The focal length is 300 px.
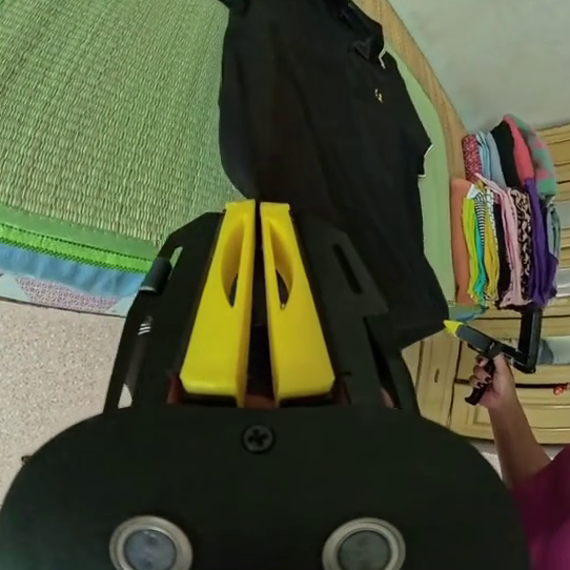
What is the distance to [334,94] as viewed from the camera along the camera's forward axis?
1.928ft

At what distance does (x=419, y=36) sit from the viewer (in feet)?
3.97

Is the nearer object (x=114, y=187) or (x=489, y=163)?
(x=114, y=187)

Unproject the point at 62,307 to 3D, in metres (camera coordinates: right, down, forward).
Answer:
(-0.765, 0.119, 0.861)

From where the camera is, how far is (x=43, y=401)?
82.5 cm

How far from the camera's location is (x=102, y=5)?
224mm

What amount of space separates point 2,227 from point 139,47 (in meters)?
0.29

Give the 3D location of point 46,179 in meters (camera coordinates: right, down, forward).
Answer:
(-0.239, -0.093, 0.221)

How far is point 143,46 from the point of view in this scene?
28.1 centimetres

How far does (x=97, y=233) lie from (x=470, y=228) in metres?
1.51

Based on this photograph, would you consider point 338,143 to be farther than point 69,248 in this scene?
Yes

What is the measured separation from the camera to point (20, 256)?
9.18 inches

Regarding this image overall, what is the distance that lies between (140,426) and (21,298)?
1095 millimetres

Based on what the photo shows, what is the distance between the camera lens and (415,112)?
98.3cm

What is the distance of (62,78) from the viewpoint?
21.1 centimetres

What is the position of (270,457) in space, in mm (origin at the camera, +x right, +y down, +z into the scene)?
(-2, 34, 54)

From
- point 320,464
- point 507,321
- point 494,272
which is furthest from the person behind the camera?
point 507,321

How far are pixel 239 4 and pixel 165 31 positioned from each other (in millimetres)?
189

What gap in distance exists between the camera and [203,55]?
0.35 m

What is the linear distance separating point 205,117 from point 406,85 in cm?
109.8

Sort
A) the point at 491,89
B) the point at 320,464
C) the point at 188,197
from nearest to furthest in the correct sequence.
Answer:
the point at 320,464 → the point at 188,197 → the point at 491,89

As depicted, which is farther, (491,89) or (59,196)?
(491,89)

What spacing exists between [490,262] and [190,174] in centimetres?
137.9
